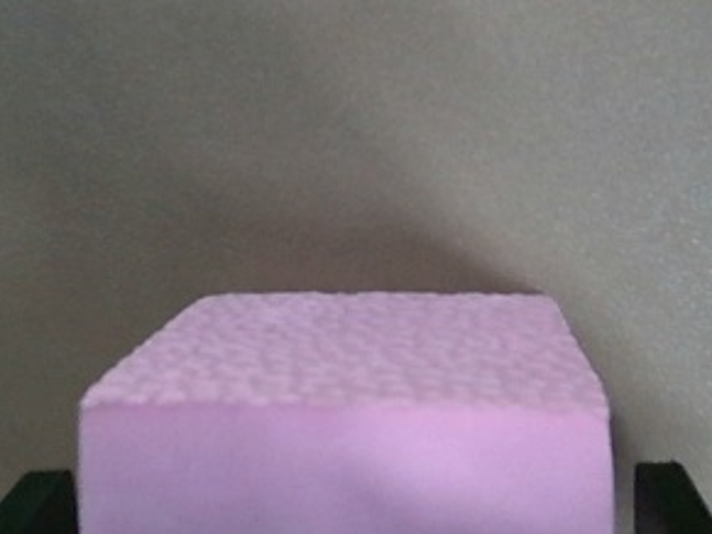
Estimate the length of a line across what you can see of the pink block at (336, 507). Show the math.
True size ≈ 6.0 cm
Endpoints: (81, 507), (612, 507)
Size in pixels = 612 - 81 = 531 px
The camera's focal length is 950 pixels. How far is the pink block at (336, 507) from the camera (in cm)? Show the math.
Distance = focal length * true size / size in pixels = 950 * 6.0 / 531 = 10.7 cm
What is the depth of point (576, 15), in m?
0.161
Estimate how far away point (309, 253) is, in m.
0.162
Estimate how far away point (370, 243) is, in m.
0.162
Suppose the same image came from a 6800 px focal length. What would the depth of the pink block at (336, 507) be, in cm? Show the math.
Distance = focal length * true size / size in pixels = 6800 * 6.0 / 531 = 76.8 cm
